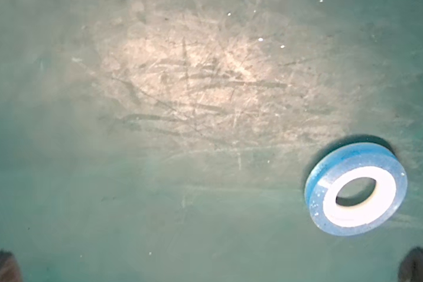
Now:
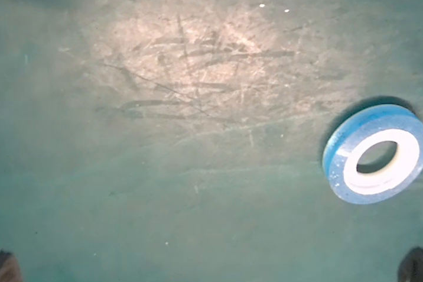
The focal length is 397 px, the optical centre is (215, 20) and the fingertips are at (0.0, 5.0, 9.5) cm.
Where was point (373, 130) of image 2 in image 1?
[354, 165]
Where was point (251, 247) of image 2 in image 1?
[230, 266]
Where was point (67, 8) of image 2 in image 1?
[85, 23]
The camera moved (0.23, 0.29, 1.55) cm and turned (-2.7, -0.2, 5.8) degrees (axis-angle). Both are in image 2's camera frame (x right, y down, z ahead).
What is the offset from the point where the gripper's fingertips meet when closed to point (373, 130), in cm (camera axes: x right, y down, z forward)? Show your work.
Match in image 1: (354, 165)
Lens distortion: small
Without the rotation = (354, 165) rotated by (2.7, 0.2, -5.8) degrees = (366, 130)
Parallax in x = 366 - 373 = -7 px, too small to triangulate
Estimated depth: about 19.0 cm
Right of the camera: about 7.6 cm
Down from the camera: about 4.9 cm
From the fingertips = (right, down, depth) - fingertips = (7.6, 4.9, 19.0) - (0.0, 5.0, 9.5) = (7.6, -0.1, 9.5) cm
Would the fingertips close on that exact spot? no
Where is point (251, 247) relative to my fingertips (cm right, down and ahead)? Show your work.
Match in image 1: (230, 266)
Lens distortion: small
Without the rotation = (230, 266) rotated by (2.7, 0.2, -5.8) degrees = (254, 238)
Parallax in y = 238 - 247 = -9 px, too small to triangulate
Estimated depth: about 22.3 cm
Right of the camera: about 2.1 cm
Down from the camera: about 11.9 cm
From the fingertips = (right, down, depth) - fingertips = (2.1, 11.9, 22.3) - (0.0, 5.0, 9.5) = (2.1, 6.9, 12.8) cm
Would the fingertips close on that exact spot? no
